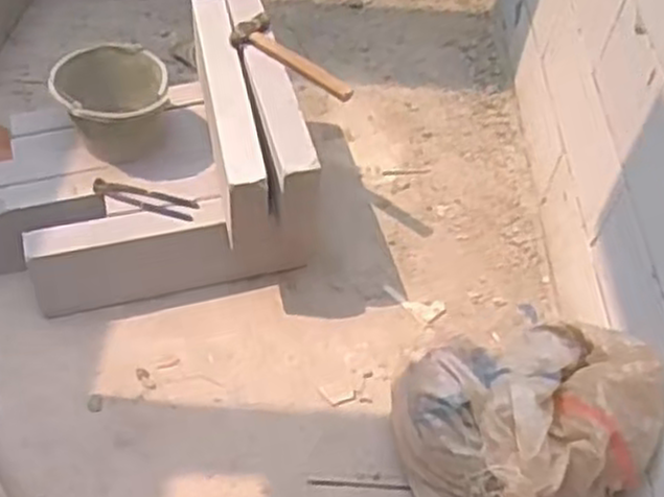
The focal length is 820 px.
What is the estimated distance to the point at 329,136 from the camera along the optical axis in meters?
2.028

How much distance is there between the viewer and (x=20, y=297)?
1.652m

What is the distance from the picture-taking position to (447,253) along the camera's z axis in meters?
1.875

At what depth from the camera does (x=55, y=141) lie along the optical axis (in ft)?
5.775

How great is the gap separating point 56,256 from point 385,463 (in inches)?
29.54

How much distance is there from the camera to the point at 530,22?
6.885 feet

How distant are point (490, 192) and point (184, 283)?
0.781 m

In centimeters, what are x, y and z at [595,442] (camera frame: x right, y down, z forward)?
(38.5, 28.5, 123.8)

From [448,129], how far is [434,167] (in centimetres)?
15.4

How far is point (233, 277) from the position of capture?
1.697 m

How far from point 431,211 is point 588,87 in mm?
456

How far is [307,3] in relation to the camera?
2.340 metres

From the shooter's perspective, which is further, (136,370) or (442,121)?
(442,121)

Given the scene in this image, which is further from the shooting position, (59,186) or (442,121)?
(442,121)

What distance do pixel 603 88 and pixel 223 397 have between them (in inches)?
36.82

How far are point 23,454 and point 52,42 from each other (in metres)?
1.288

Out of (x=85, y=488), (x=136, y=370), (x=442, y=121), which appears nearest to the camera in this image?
(x=85, y=488)

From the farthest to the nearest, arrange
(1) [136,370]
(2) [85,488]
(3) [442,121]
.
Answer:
(3) [442,121]
(1) [136,370]
(2) [85,488]

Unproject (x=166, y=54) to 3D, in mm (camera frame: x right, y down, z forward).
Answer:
(-449, -528, 2195)

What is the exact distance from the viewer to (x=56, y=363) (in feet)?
5.230

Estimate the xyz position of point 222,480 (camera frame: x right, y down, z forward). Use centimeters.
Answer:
(-19.8, 41.9, 146.9)

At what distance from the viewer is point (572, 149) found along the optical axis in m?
1.746
